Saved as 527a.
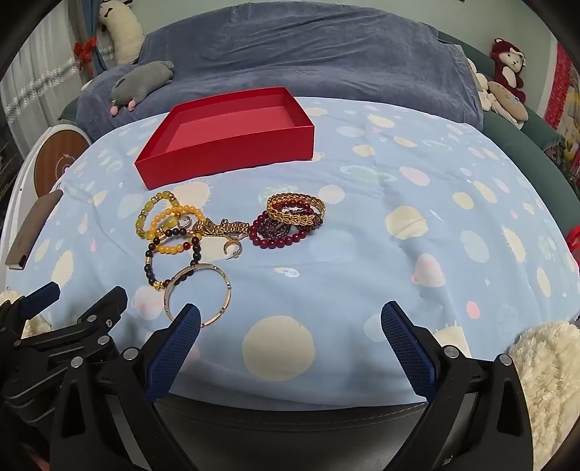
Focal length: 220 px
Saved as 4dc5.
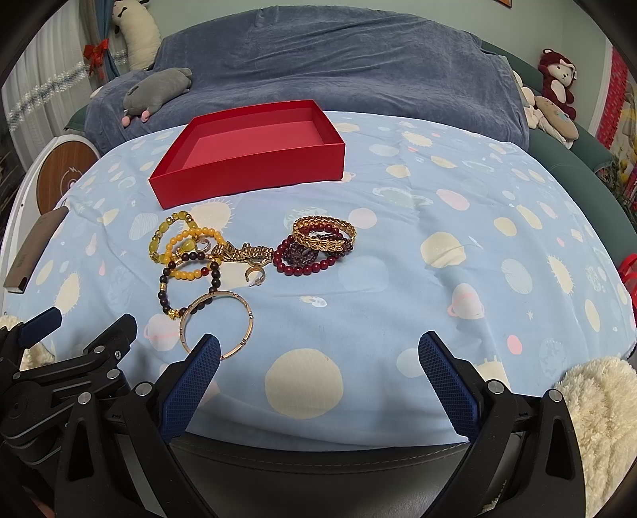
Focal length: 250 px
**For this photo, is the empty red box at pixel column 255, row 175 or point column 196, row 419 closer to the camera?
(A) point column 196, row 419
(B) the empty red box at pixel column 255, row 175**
A

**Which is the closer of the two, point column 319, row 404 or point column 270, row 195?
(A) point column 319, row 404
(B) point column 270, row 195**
A

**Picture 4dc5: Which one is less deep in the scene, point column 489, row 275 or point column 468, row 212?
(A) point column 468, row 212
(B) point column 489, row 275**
B

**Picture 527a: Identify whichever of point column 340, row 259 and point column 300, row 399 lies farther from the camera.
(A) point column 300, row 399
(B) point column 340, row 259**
B

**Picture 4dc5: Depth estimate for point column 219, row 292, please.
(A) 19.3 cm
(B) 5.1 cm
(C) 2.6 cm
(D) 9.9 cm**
A

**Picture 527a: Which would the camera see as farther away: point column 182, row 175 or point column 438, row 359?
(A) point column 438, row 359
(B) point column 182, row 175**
B

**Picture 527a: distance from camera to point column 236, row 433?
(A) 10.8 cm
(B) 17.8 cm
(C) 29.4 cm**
A

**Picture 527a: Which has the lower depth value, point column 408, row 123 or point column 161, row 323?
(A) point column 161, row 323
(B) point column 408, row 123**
A

